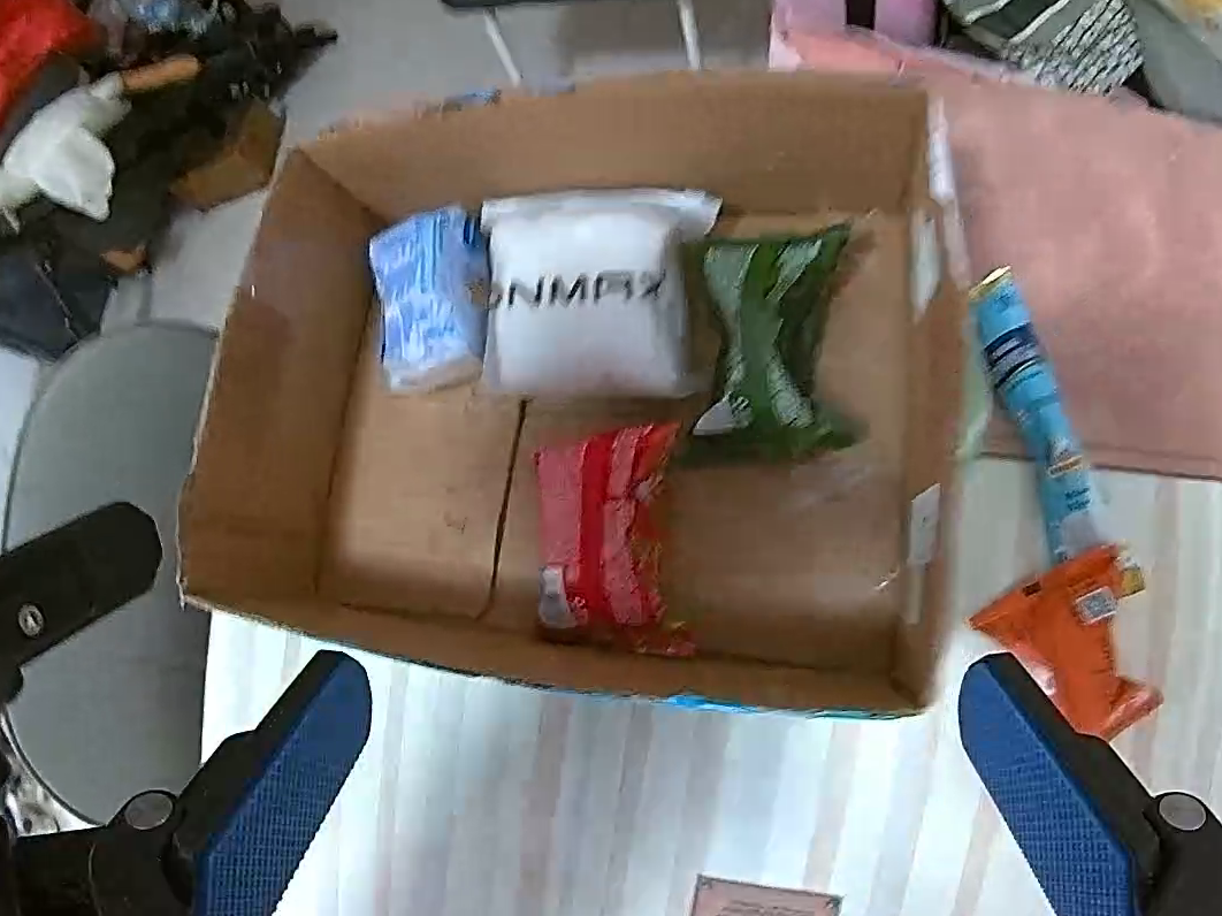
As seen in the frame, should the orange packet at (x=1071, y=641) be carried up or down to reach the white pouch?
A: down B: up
B: up
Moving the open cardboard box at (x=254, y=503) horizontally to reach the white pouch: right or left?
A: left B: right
B: right
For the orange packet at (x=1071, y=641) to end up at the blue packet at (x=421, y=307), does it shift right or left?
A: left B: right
A: left
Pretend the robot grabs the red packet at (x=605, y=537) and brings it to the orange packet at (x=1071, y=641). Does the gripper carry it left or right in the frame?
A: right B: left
A: right
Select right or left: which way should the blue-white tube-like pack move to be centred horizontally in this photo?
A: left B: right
A: left
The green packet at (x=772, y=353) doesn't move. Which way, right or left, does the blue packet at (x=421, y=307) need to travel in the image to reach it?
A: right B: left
A: right
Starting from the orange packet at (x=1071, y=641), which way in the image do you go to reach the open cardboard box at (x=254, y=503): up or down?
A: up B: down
A: up
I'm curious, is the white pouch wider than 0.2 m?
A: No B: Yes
A: No
